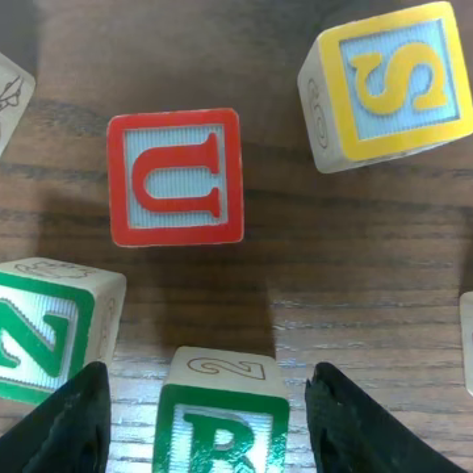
Operator: If detections are sorted by top-left-origin y in ascending order, which comes first, the green-marked cube located at 41,330 or the red-lettered block located at 176,149?
Robot: the red-lettered block
Operator: From the camera's angle, does the green-marked cube located at 41,330 head right if it's pushed away from the red-lettered block located at 176,149?
Robot: no
Operator: If this photo were flipped upside down, would the red-lettered block located at 176,149 appear above the green-marked cube located at 41,330?
Robot: no
Operator: If the arm carries something sideways from the red-lettered block located at 176,149 to the green-marked cube located at 41,330, which direction does it move across the picture, left or right?
Robot: left
